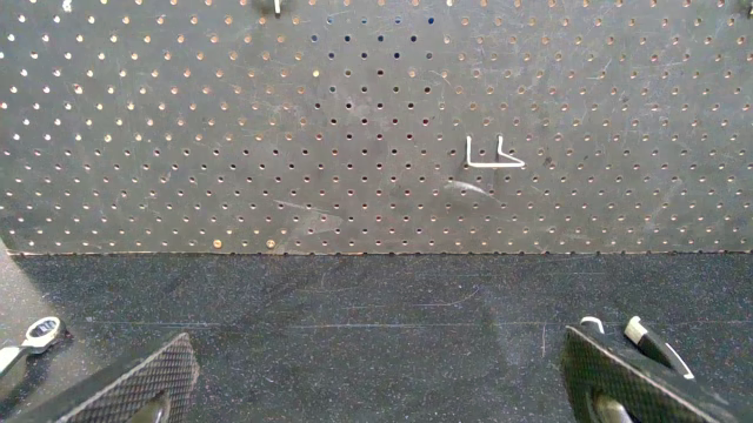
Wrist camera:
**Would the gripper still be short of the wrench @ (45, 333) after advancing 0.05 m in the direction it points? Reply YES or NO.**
YES

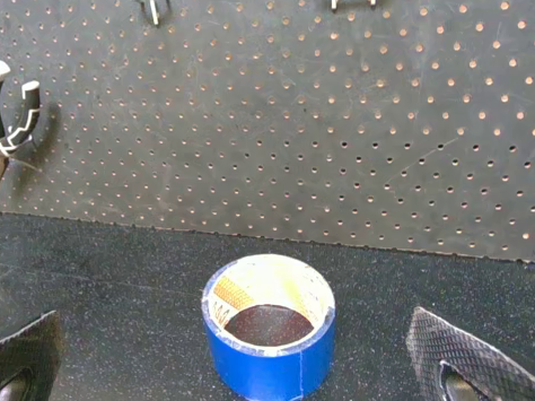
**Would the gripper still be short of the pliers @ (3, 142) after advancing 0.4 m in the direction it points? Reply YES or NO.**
NO

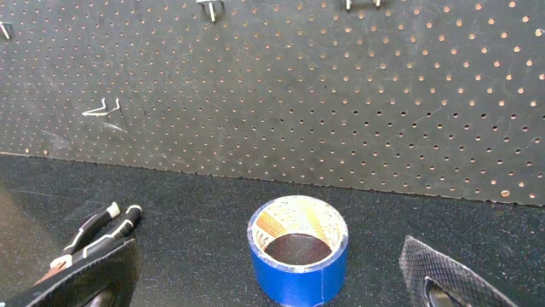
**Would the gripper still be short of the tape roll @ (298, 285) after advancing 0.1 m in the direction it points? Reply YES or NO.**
NO

